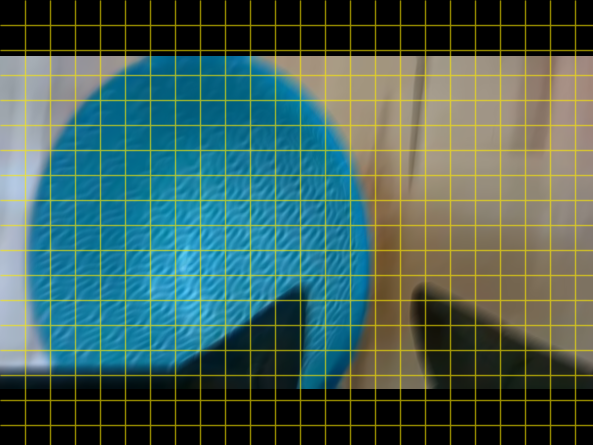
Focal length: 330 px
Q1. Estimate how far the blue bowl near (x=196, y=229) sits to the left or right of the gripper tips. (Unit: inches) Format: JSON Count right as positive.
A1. {"right_in": -2.4}

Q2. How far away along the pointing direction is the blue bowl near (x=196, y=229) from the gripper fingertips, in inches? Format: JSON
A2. {"estimate_in": 1.0}

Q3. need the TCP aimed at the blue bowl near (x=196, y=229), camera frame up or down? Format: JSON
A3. {"estimate": "up"}

